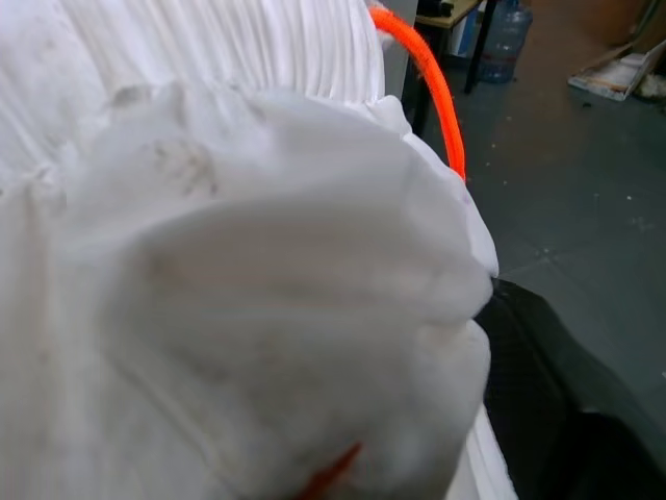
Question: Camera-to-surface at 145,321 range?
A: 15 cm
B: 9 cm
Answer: B

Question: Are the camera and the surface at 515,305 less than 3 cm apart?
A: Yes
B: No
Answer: B

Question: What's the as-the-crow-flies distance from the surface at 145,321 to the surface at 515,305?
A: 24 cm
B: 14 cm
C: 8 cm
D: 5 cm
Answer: C

